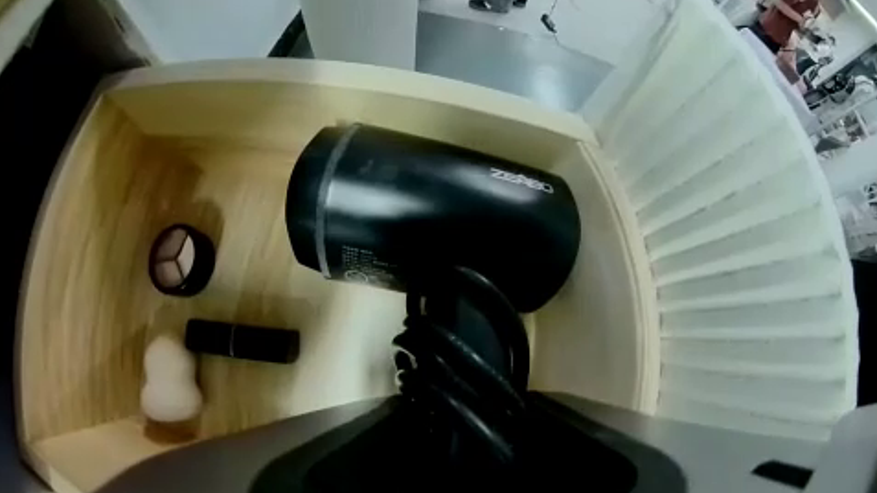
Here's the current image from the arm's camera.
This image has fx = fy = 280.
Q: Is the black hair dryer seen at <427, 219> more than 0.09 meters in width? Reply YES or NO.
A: NO.
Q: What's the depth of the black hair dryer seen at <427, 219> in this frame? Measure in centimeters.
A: 10.7
